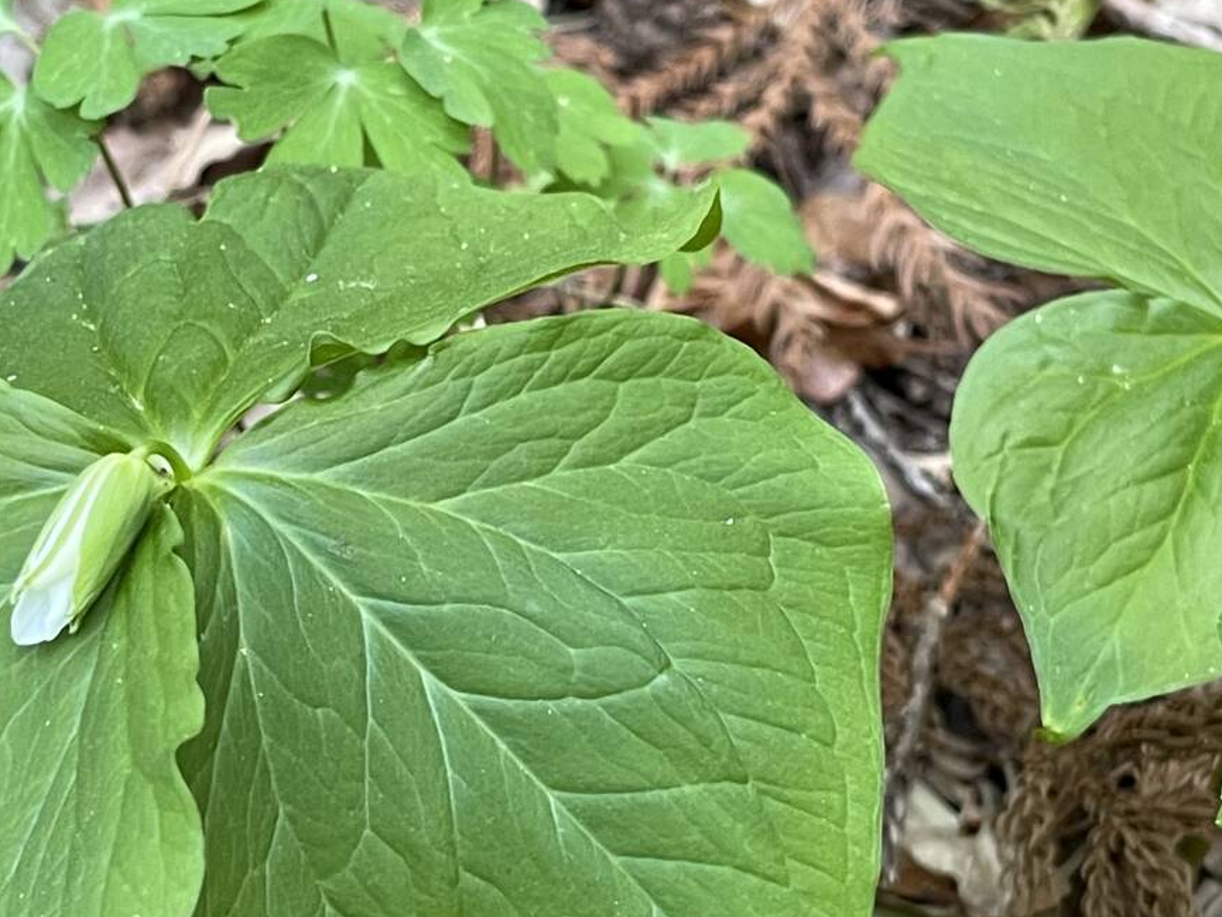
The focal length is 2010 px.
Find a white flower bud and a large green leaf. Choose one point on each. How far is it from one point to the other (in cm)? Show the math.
White flower bud: at (82, 546), depth: about 24.4 cm
Large green leaf: at (233, 286), depth: about 28.0 cm
Gap across the image: about 4.0 cm
Depth gap = 28.0 - 24.4 = 3.6 cm
Straight-line distance = sqrt(gap across the image^2 + depth gap^2) = sqrt(4.0^2 + 3.6^2) = 5.4 cm
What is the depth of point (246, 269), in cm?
28.2
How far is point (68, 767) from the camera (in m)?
0.245
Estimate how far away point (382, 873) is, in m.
0.251
